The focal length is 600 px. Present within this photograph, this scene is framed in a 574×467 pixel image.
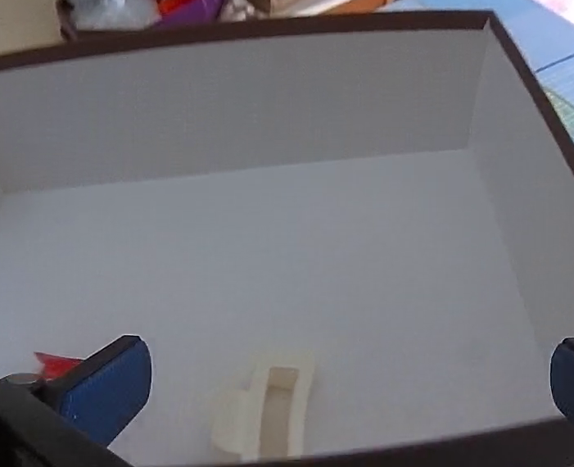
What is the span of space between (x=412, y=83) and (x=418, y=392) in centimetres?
18.7

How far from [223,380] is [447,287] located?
0.140 m

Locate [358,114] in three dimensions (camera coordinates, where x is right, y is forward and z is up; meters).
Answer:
(0.045, 0.387, 0.076)

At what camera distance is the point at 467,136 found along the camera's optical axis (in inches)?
16.00

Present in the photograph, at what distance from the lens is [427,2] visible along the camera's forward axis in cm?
54.5

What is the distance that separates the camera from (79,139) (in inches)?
15.02

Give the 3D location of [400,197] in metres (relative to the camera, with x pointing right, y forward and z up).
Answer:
(0.074, 0.396, 0.024)

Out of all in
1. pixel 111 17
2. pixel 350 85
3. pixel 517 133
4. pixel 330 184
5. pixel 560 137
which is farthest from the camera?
pixel 111 17

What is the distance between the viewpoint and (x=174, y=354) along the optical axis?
1.097ft

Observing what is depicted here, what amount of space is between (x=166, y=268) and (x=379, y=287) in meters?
0.129

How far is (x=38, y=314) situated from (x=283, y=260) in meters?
0.155

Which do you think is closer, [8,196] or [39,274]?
[39,274]

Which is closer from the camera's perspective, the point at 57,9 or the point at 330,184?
the point at 330,184

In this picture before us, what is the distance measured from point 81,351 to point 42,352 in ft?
0.082

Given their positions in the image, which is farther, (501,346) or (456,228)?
(456,228)

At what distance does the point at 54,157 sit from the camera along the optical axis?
39.1cm

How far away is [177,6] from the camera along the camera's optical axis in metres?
0.992

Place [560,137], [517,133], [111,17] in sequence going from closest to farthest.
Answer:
[560,137], [517,133], [111,17]

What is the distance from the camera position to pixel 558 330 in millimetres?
291

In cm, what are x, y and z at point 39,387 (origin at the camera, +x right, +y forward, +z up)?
(-4.1, 9.3, -2.6)

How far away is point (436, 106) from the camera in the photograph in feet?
1.263

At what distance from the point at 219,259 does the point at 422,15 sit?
7.46 inches

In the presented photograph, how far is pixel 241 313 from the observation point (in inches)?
13.78
